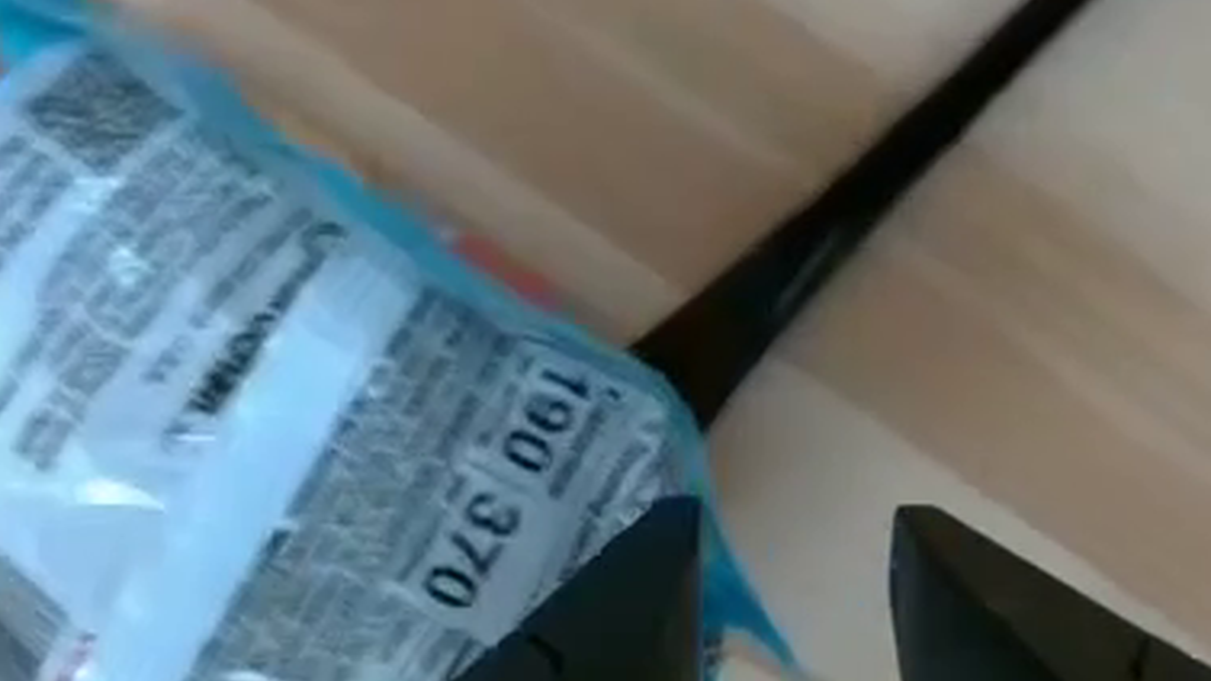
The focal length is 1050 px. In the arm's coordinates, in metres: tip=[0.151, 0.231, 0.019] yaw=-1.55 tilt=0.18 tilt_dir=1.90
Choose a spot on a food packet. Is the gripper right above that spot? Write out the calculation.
Food packet: at (258, 457)
Where the gripper would land: (826, 410)
Error right in the picture ≈ -0.056 m
Error up in the picture ≈ 0.009 m (measured in the arm's xy plane; from this camera angle, the point appears below the landing spot)
Picture right, in the arm's axes = (cos(yaw), sin(yaw)) = (cos(-1.55), sin(-1.55)) = (0.021, -1.000)
Picture up, in the arm's axes = (-sin(yaw), cos(yaw)) = (1.000, 0.021)
Move = error right · picture right + error up · picture up = -0.056 · (0.021, -1.000) + 0.009 · (1.000, 0.021) = (0.008, 0.056) m
Target = tip + move = (0.151, 0.231) + (0.008, 0.056) = (0.159, 0.287) m
Length of the move = √(0.008² + 0.056²) = 0.057 m
Lined up (within 0.02 m)? 0.057 ≥ 0.02, so no
